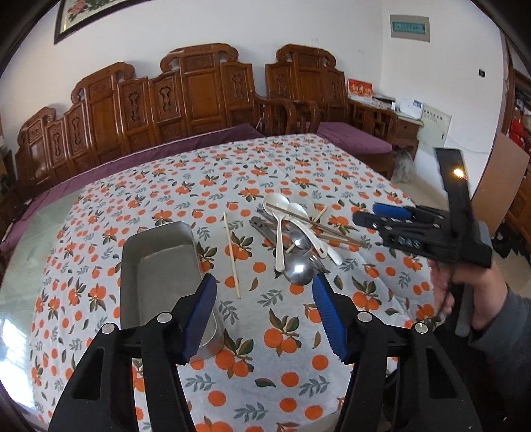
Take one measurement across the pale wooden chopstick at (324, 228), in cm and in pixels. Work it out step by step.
True span ≈ 19.7 cm
Edge pixels: (267, 203), (361, 244)
Span in the image = sqrt((361 - 267)^2 + (244 - 203)^2) = 103 px
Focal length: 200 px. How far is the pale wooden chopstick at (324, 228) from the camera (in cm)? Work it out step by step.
Depth = focal length * true span / span in the image = 200 * 19.7 / 103 = 38.3 cm
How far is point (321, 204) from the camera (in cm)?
43.8
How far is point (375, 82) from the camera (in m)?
1.444
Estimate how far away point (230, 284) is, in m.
0.294
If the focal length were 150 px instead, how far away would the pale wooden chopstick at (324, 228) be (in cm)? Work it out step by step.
Depth = focal length * true span / span in the image = 150 * 19.7 / 103 = 28.7 cm
